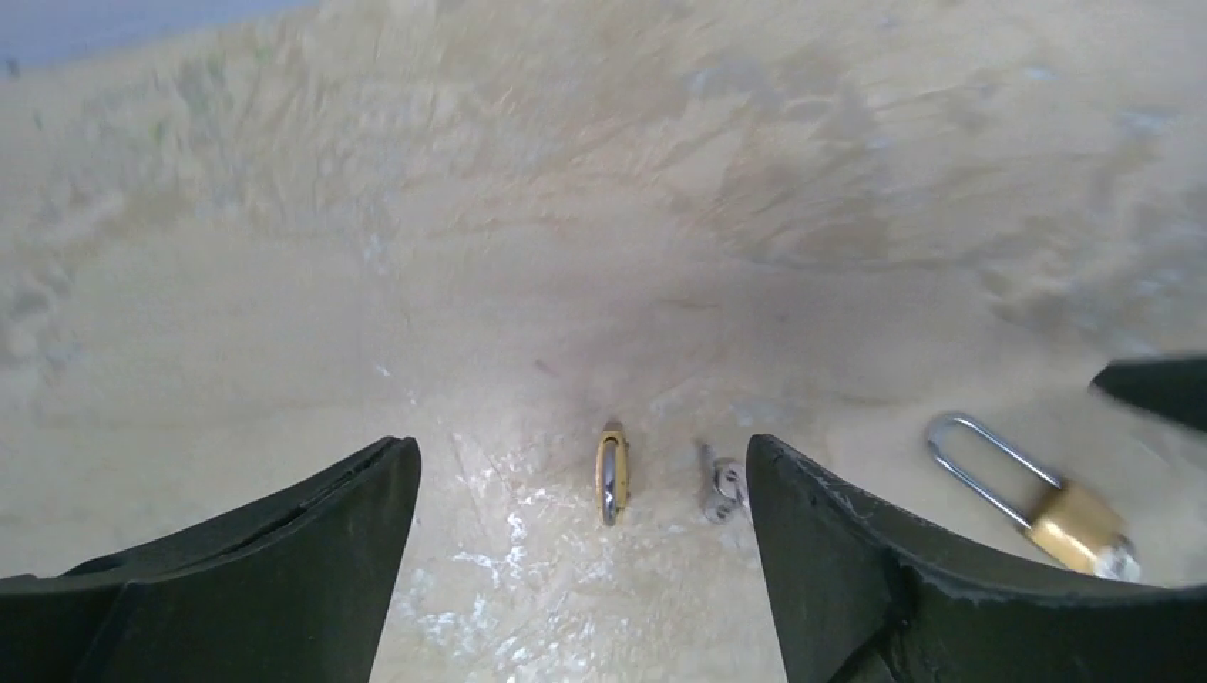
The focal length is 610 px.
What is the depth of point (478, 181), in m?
0.274
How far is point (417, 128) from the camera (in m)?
0.276
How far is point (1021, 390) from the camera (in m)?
0.261
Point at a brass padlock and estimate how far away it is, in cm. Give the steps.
Position in the image: (1075, 525)
Edge pixels: (930, 423), (1139, 572)
Size in the image = √((1139 - 930)² + (572 - 423)²) = 257 px
Actual size ≈ 10.6 cm
Distance = focal length · actual size / size in the image = 610 · 10.6 / 257 = 25.2 cm
